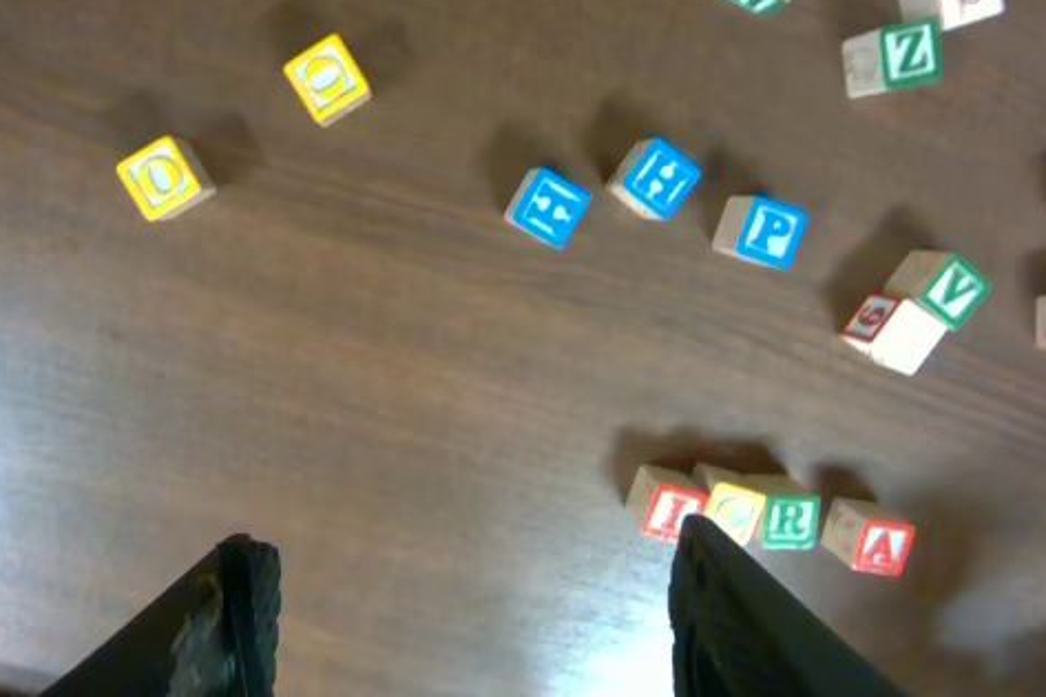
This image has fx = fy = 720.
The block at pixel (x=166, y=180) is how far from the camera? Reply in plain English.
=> Estimated at 342 mm.
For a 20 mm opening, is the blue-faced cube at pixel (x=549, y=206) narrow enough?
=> no
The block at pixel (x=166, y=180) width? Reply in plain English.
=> I'd say 36 mm.
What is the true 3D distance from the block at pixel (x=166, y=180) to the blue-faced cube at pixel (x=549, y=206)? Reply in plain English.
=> Around 185 mm, point to point.
